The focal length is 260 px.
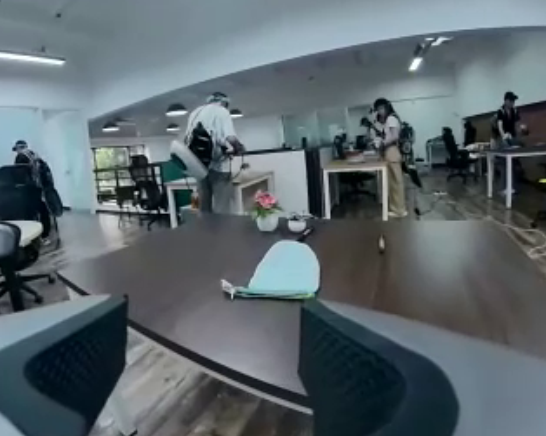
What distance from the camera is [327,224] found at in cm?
100.5

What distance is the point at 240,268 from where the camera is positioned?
2.287 ft

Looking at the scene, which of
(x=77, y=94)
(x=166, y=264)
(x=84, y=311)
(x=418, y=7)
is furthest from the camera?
(x=77, y=94)

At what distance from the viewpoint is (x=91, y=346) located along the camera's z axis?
68 millimetres

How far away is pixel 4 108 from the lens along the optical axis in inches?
113.75

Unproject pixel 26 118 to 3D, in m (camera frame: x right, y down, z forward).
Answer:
(-4.582, -1.748, 3.325)

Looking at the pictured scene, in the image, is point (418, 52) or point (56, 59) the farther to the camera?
point (418, 52)

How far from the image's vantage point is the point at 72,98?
3.967 metres

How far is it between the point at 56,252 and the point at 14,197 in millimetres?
1580

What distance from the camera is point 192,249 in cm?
83.4

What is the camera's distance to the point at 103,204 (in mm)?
4780

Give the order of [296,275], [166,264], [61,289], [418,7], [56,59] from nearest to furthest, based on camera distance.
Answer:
[296,275], [166,264], [61,289], [418,7], [56,59]

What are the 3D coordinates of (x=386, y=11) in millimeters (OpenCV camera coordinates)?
(1369, -2152, 2321)

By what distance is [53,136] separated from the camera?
160.39 inches

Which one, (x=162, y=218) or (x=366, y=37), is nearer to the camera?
(x=366, y=37)

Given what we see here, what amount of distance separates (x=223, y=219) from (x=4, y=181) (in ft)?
5.853

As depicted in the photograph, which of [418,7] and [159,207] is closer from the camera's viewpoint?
[418,7]

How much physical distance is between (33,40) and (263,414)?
19.381 ft

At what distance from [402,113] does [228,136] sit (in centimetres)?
446.2

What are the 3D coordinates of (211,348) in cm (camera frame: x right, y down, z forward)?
(-9.1, 21.4, 40.6)

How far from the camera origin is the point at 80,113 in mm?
4213

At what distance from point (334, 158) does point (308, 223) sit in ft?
10.635

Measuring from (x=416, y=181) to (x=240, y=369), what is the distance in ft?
11.195
